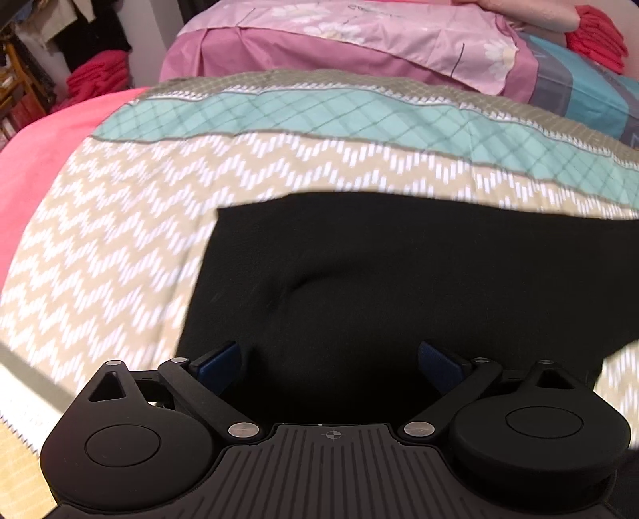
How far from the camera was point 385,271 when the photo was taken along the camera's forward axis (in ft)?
0.604

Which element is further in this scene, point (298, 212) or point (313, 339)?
point (298, 212)

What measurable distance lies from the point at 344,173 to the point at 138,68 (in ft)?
5.915

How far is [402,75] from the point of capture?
0.582 m

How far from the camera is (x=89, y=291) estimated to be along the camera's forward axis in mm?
184

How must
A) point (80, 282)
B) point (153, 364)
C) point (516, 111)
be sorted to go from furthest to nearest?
point (516, 111) > point (80, 282) > point (153, 364)

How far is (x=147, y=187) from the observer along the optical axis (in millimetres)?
228

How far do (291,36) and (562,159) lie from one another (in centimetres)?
64.1

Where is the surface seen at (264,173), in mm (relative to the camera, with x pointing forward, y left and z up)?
(229, 52, 78)

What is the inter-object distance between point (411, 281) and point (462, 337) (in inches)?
1.87

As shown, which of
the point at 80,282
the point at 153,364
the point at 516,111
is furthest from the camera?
the point at 516,111

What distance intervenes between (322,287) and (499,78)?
715mm

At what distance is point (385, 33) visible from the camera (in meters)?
0.523

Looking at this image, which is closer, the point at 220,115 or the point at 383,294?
the point at 383,294

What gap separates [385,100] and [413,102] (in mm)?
31

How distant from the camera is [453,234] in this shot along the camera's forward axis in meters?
0.195

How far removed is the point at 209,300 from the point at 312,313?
6.9cm

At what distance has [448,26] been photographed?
1.730ft

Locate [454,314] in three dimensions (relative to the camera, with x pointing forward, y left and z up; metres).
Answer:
(0.168, -0.076, -0.027)

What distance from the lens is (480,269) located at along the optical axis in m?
0.182

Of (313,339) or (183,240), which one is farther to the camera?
(183,240)

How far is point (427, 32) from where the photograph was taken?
50.7cm

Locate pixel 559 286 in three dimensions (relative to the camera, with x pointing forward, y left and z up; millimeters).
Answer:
(173, -171, -13)
